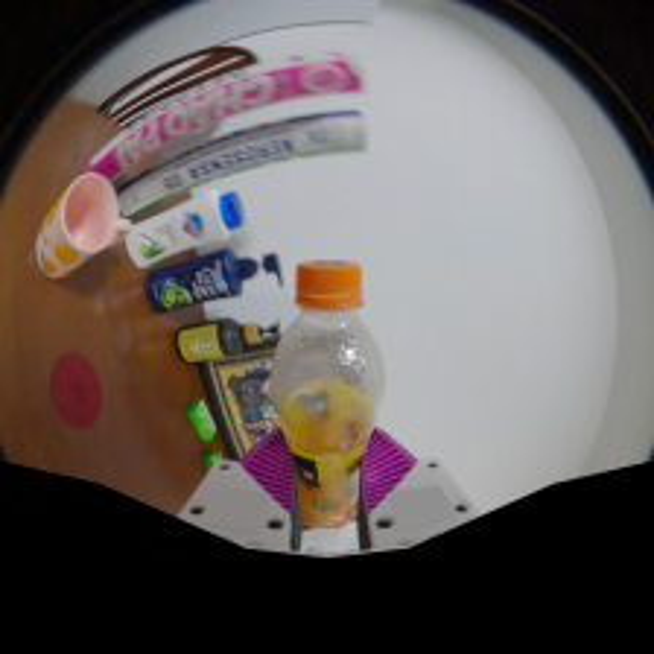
Prompt: How far off is the spot at column 535, row 281 from whoever took this picture (mm)? Roughly is fine.
Response: ~551 mm

Prompt: How far into the scene is the spot at column 179, row 360, counting from the camera (mm)? Roughly is fine.
Response: ~439 mm

Prompt: Give me the depth of the spot at column 252, row 381. In mm, please. Roughly is fine.
Response: ~531 mm

Prompt: I need to know which is nearer the camera, the spot at column 252, row 310 or the spot at column 235, row 275.
Response: The spot at column 235, row 275

Prompt: How far would I have to move to get from the spot at column 235, row 275 to the spot at column 252, row 310 in a straight line (mm)? Roughly is fine.
Response: ~238 mm

Prompt: Tell me the distance between the camera and the spot at column 535, row 328. In mm, please. Roughly is fine.
Response: ~572 mm

Prompt: Along the viewing direction, how far away is the spot at column 194, row 278 (mm)? Roughly is fine.
Response: ~348 mm

